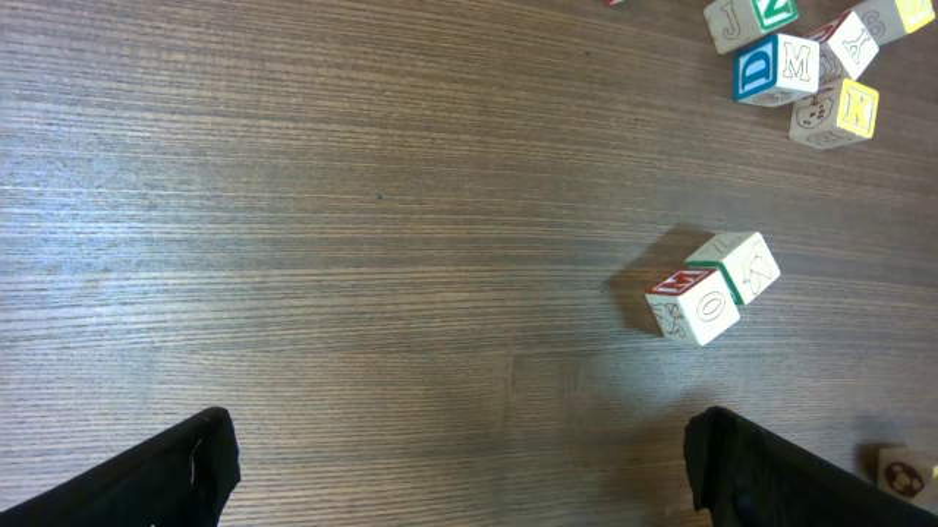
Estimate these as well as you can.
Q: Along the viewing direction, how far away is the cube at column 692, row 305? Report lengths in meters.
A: It's roughly 0.243 m from the lens.
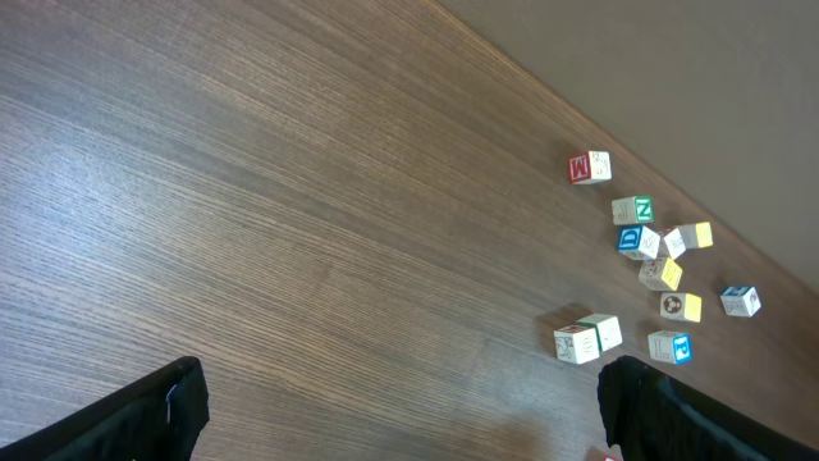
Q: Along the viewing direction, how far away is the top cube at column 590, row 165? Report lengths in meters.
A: It's roughly 0.439 m from the lens.
